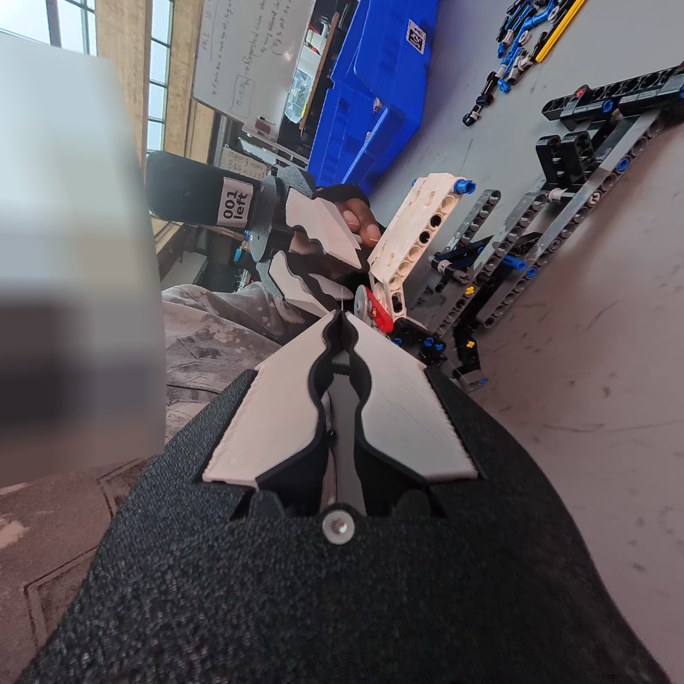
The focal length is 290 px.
**Find the distance between the point at (642,222) and the camera.**
Close to 12.5 cm.

**Find the distance between the disc located at (362,305) and the camera.**
Close to 15.8 cm.

**Find the distance between the point at (188,428) and the camera.**
Close to 7.5 cm.

**Find the distance between the point at (641,100) and the camera.**
Close to 12.4 cm.

**Find the distance between the point at (657,240) and the camera.**
Close to 11.8 cm.

**Find the distance between the point at (649,346) and the camera.**
Close to 11.2 cm.

**Looking at this photo, what's the depth of the point at (231,464)?**
6.6 cm or so.

**Can you measure the disc located at (362,305) to the point at (641,100)?**
14.9 cm

